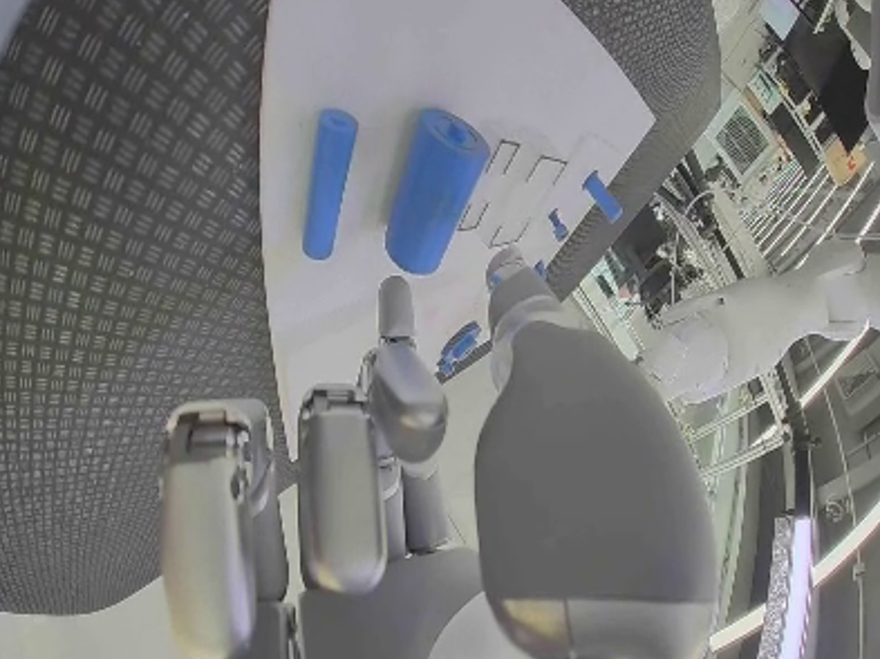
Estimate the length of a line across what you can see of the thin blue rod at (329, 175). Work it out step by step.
Real size: about 5.1 cm
Opposite edges: (319, 259), (338, 110)
Size in the image = sqrt((338 - 319)^2 + (259 - 110)^2) = 150 px
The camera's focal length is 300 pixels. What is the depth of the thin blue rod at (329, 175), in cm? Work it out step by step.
Depth = focal length * real size / size in the image = 300 * 5.1 / 150 = 10.2 cm
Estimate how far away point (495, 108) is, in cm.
13.7
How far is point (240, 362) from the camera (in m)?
0.158
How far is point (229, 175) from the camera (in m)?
0.084
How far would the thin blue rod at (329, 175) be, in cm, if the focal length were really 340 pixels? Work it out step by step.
Depth = focal length * real size / size in the image = 340 * 5.1 / 150 = 11.6 cm
